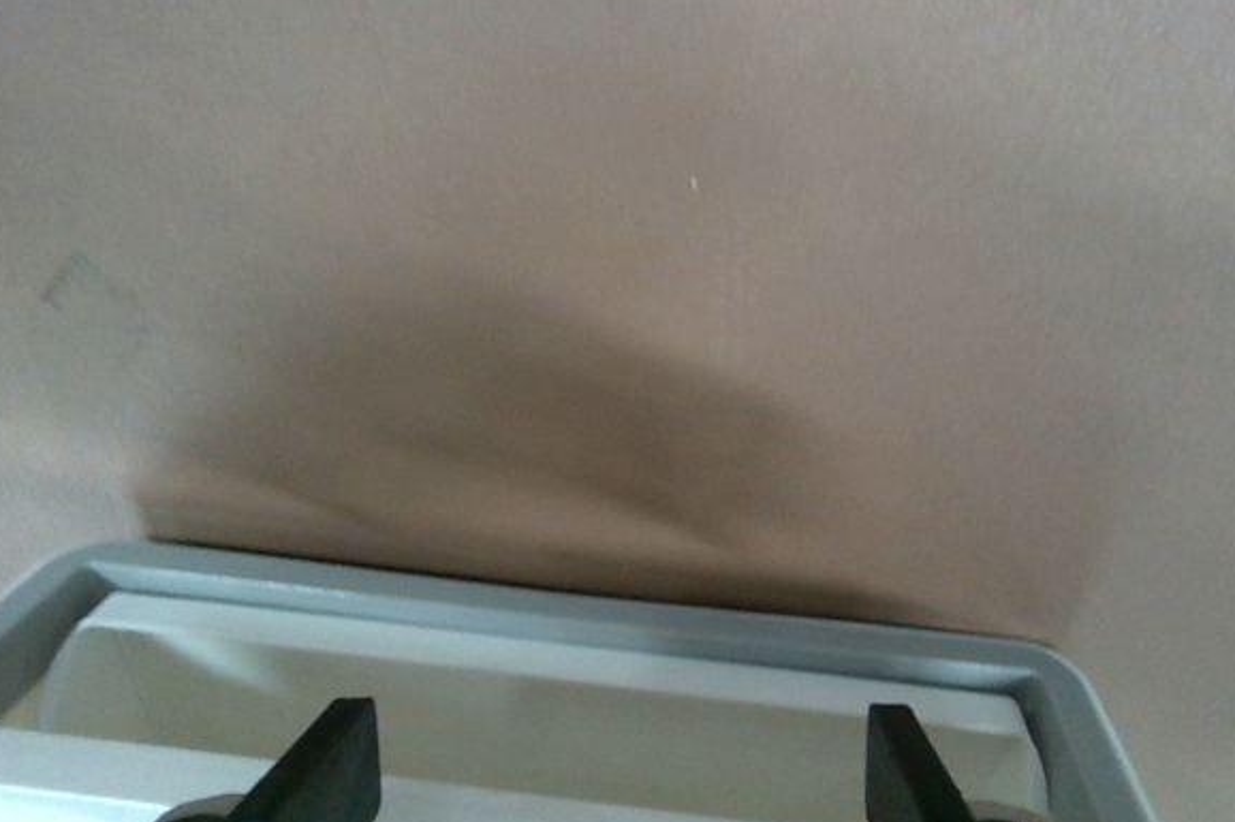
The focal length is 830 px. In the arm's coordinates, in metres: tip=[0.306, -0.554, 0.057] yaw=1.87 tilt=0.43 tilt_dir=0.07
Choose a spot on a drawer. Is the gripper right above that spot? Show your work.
Drawer: at (563, 669)
Where the gripper would land: (662, 544)
Error right in the image ~ -0.024 m
Error up in the image ~ -0.022 m
Image right, in the arm's axes = (cos(yaw), sin(yaw)) = (cos(1.87), sin(1.87)) = (-0.295, 0.956)
Image up, in the arm's axes = (-sin(yaw), cos(yaw)) = (-0.956, -0.295)
Move = error right * image right + error up * image up = -0.024 * (-0.295, 0.956) + (-0.022) * (-0.956, -0.295) = (0.028, -0.016) m
New position = tip + move = (0.306, -0.554) + (0.028, -0.016) = (0.334, -0.570) m
Distance to move = sqrt(0.028**2 + (-0.016)**2) = 0.032 m
Lined up (within 0.02 m)? 0.032 >= 0.02, so no
